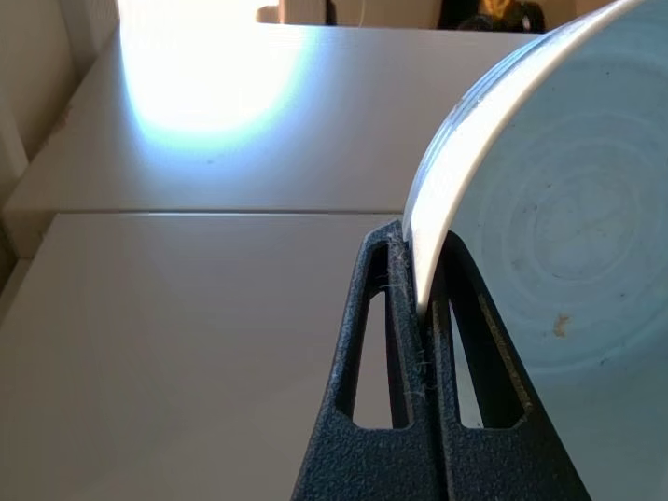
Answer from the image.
Tell me the distance from the viewpoint to point (321, 43). (in mm) No need to be exact.
637 millimetres
Point (372, 0) vs point (564, 225): how much deeper into the scene is the first? (in mm) No need to be exact.
1834 millimetres
For this image, is point (638, 178) less than 110 millimetres away from the camera?
no
